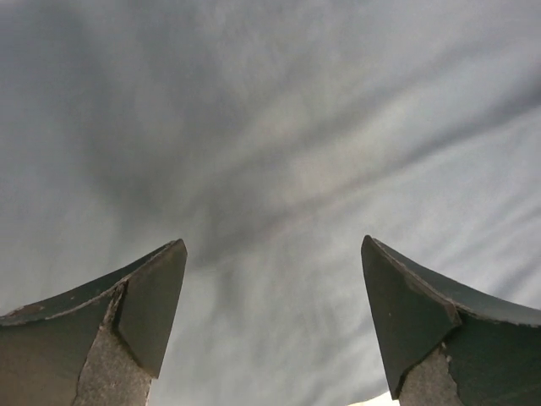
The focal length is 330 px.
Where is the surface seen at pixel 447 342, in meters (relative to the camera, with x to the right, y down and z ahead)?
(0.039, 0.032, 0.075)

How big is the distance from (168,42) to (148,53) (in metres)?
0.010

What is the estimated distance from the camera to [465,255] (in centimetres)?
24.0

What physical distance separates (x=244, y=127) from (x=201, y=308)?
0.115 m

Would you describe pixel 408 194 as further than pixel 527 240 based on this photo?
No

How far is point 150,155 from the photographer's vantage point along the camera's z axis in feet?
0.532

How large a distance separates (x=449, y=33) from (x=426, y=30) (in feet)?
0.045

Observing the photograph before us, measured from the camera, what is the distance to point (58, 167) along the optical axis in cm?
15.5

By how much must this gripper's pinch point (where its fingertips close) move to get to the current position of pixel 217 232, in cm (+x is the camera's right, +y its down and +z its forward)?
(-3.1, -0.3, 3.8)

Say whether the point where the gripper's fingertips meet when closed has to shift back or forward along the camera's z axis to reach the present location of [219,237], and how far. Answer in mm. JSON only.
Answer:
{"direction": "forward", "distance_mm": 40}

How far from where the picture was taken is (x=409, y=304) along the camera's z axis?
9.6cm

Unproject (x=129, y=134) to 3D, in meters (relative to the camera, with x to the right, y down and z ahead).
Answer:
(-0.069, -0.033, 0.156)

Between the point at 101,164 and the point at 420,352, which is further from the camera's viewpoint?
the point at 101,164

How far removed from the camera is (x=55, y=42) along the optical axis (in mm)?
135

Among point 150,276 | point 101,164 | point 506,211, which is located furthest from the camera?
point 506,211

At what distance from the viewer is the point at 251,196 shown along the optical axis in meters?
0.183

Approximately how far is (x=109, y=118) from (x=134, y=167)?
0.025 meters

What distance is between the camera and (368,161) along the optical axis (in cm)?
19.0

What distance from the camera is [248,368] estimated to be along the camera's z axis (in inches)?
9.38

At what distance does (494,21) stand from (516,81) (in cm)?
3.9

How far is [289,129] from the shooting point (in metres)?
0.172

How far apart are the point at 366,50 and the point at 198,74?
83mm

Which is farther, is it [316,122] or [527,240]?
[527,240]

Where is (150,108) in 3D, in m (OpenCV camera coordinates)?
(-0.058, -0.045, 0.154)

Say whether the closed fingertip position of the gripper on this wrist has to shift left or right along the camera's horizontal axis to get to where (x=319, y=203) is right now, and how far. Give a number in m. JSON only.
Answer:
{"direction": "right", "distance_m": 0.027}

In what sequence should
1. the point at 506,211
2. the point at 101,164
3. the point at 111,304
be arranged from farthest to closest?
the point at 506,211, the point at 101,164, the point at 111,304

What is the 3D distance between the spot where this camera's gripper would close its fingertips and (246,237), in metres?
0.046
